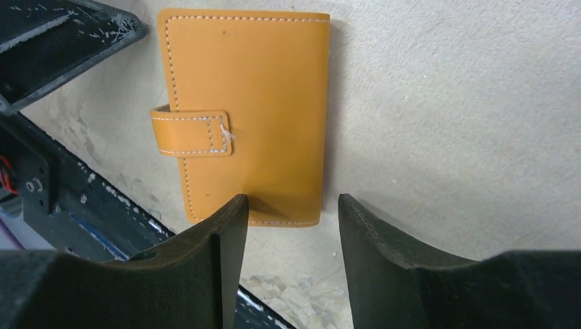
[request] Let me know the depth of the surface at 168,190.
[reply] 223 millimeters.
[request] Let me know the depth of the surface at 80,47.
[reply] 157 millimeters.
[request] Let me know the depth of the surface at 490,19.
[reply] 113 millimeters.
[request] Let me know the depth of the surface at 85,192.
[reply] 265 millimeters.
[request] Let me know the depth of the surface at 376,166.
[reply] 151 millimeters.
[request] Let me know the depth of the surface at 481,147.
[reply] 129 millimeters.
